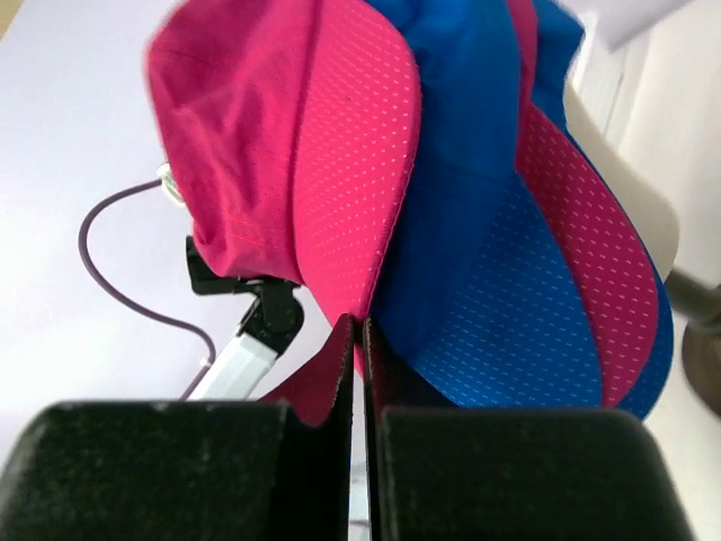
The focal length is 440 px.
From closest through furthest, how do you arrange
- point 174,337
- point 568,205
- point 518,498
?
1. point 518,498
2. point 568,205
3. point 174,337

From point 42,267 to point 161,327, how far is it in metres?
0.213

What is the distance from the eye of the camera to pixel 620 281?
0.148 metres

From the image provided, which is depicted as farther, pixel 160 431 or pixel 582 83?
pixel 582 83

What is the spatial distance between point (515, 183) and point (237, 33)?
0.450ft

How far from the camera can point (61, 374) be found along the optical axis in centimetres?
72.7

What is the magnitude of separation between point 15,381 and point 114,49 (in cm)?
59.8

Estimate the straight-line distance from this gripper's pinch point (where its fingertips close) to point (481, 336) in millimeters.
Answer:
44

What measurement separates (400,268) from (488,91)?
0.065 metres

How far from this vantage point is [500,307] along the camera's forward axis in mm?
156

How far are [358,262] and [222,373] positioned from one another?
40.2 centimetres

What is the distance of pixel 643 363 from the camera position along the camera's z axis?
0.490ft

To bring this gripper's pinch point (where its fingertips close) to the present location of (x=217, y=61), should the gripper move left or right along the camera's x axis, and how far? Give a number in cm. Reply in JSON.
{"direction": "left", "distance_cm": 6.4}

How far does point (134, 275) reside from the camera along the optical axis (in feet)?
2.543

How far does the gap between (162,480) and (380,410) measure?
4.7 cm

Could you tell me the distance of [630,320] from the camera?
0.149 metres

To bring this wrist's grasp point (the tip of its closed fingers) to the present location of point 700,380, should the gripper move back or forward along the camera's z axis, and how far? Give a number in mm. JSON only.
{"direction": "forward", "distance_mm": 244}

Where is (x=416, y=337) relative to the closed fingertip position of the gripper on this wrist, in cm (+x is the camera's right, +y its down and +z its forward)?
(1.9, 0.6, 0.9)

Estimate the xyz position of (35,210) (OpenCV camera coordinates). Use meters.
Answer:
(-0.555, -0.106, 0.731)

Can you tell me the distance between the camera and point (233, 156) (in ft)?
0.635

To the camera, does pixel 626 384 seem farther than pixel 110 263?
No

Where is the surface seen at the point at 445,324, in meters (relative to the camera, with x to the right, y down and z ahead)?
(0.029, 0.018, 0.160)

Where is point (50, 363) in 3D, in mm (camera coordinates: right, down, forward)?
(-524, 149, 723)

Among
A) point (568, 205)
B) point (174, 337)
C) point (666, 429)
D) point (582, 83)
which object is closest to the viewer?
point (568, 205)

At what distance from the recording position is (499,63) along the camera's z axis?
145mm

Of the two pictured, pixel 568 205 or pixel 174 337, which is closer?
pixel 568 205

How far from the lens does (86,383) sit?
2.422 ft
